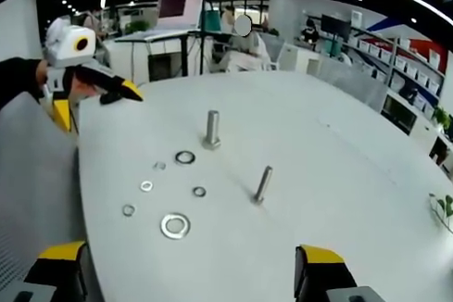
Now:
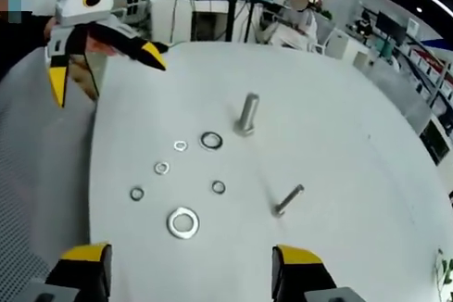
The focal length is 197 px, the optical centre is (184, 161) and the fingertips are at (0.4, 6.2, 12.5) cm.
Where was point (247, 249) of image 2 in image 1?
[238, 236]
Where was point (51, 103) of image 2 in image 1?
[40, 140]
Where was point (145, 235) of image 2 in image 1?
[143, 242]
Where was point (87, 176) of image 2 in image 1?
[80, 202]
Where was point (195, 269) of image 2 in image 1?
[194, 262]
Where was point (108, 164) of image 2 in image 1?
[98, 190]
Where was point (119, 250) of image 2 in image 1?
[121, 260]
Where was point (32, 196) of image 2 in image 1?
[31, 224]
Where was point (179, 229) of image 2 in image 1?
[173, 231]
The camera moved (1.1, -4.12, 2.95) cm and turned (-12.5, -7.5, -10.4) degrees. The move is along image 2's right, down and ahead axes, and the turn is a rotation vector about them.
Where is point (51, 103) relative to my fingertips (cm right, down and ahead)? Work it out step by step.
Match in image 1: (40, 140)
Lens distortion: too large to triangulate
Depth ≈ 22.6 cm
Right of the camera ≈ -19.0 cm
Down from the camera ≈ -8.4 cm
From the fingertips = (right, down, depth) − fingertips = (-19.0, -8.4, 22.6) − (0.4, 6.2, 12.5) = (-19.4, -14.6, 10.1) cm
Between the fingers? no
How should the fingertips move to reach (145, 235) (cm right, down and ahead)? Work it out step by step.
Match in image 1: (143, 242)
Lens distortion: small
Corrected for the turn = (143, 242) rotated by (12.5, 7.5, 10.4) degrees = (162, 189)
Shift in y = 189 − 235 = -46 px
Pixels from centre = 189 − 161 = 28 px
Depth = (focal length × move down − pixels from centre × move ahead) ÷ shift = (197 × (-4.12) − 28 × 2.95) ÷ (-46) = (-811.64 − 82.6) ÷ (-46) = -894.24 ÷ (-46) = 19.4 cm
Right of the camera ≈ -4.0 cm
Down from the camera ≈ 7.8 cm
From the fingertips = (right, down, depth) − fingertips = (-4.0, 7.8, 19.4) − (0.4, 6.2, 12.5) = (-4.4, 1.6, 6.9) cm
Between the fingers? no
